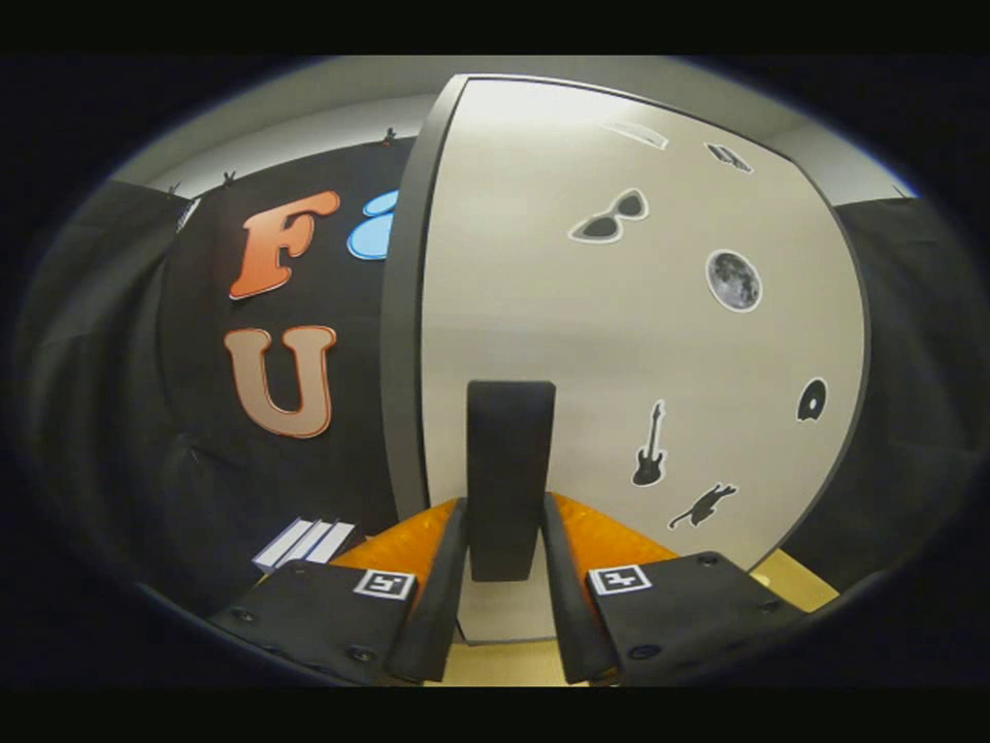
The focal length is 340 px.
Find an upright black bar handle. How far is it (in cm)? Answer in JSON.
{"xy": [509, 454], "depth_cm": 13.3}
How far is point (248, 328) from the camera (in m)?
0.624
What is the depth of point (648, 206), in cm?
16.6
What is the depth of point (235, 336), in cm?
62.5
